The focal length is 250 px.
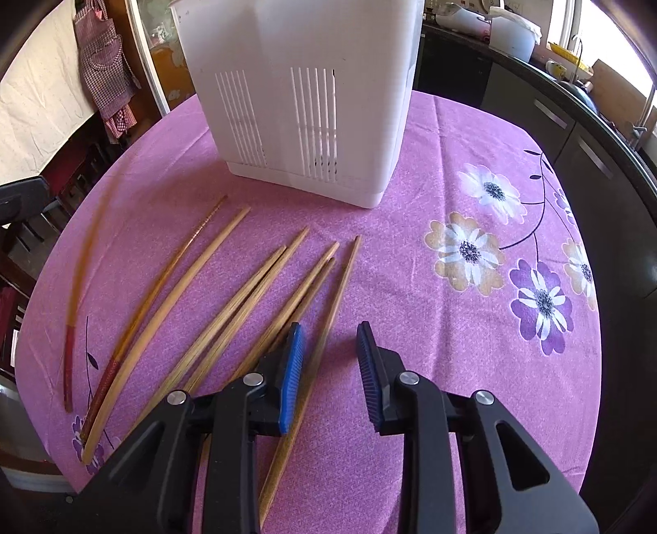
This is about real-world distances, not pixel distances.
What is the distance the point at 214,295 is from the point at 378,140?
128 millimetres

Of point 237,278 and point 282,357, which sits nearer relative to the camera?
point 282,357

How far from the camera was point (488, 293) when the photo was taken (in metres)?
0.136

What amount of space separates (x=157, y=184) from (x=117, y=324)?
0.145 m

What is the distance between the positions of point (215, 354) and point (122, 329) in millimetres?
83

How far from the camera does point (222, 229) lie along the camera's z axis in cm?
16.7

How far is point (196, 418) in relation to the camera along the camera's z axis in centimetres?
6.1

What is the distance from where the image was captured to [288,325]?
0.430 ft

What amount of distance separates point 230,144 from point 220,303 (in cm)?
11.5

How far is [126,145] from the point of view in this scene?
4.292 ft

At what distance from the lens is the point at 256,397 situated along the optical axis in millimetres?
73

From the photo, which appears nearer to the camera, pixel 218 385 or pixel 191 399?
pixel 191 399

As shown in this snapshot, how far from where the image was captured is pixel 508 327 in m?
0.124

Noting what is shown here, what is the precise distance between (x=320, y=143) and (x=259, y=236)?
0.071 metres

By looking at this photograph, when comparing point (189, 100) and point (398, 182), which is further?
point (189, 100)

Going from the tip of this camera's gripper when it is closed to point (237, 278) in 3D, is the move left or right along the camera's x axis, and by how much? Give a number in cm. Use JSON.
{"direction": "left", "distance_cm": 5.5}

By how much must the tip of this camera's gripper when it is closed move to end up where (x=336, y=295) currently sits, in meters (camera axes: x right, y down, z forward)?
(0.004, -0.023, 0.009)

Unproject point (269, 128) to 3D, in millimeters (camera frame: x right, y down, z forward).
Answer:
(-35, -88, 136)

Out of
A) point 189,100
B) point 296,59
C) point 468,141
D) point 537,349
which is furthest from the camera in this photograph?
point 189,100

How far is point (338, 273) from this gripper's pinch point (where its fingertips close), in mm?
40

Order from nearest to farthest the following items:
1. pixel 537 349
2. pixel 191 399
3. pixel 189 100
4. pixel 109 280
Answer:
pixel 191 399 → pixel 537 349 → pixel 109 280 → pixel 189 100

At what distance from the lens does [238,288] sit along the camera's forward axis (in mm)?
144

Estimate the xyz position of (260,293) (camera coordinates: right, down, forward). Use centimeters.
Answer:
(-3.7, 1.3, 13.8)

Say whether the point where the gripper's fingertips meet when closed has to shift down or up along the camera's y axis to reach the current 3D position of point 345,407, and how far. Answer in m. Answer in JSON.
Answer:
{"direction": "down", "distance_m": 0.030}

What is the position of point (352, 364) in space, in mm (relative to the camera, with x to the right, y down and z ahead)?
(13, 47, 122)

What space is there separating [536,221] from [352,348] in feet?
0.650

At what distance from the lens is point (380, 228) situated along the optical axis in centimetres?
16.2
